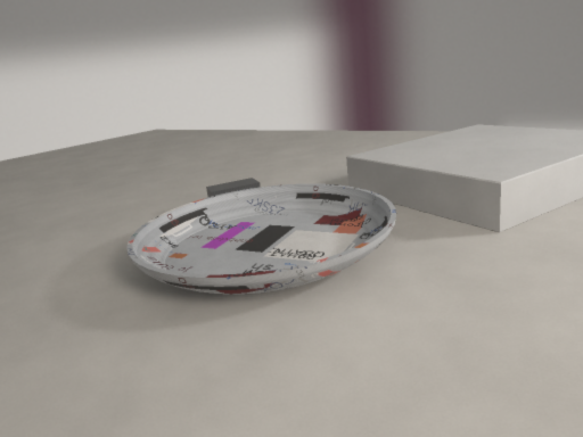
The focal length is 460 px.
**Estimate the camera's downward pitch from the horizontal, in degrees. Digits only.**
18

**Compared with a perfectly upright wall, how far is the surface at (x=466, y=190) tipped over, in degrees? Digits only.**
0

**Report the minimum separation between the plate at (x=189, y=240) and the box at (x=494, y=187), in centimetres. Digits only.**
3.2

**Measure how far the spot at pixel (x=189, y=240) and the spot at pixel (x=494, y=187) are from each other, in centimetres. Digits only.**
19.1

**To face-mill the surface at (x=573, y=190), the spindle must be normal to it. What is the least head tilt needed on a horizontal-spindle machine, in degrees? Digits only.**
0

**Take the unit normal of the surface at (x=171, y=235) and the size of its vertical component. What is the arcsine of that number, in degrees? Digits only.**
52

